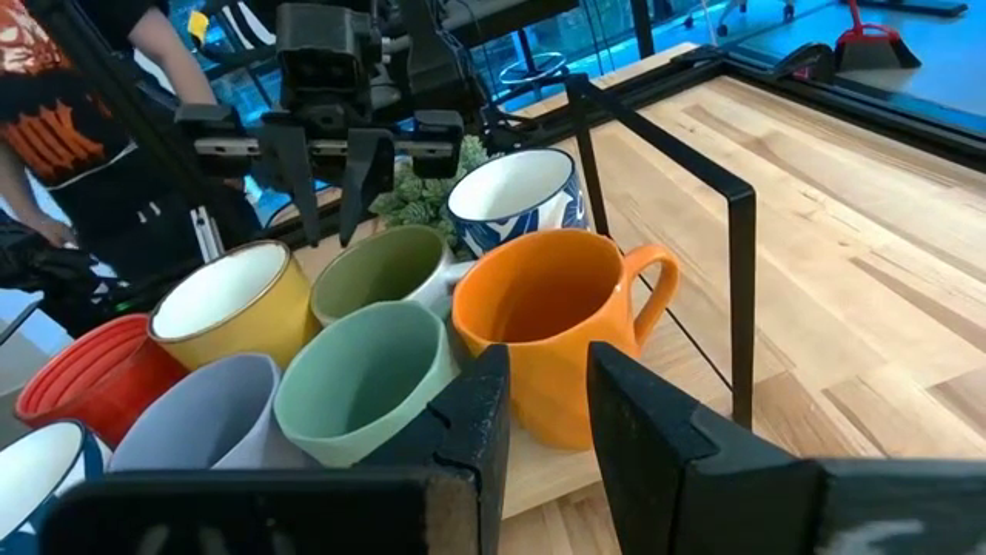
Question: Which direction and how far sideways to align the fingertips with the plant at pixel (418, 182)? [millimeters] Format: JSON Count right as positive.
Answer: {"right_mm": -81}

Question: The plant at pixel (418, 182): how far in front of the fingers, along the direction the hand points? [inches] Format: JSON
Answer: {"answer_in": 12.6}

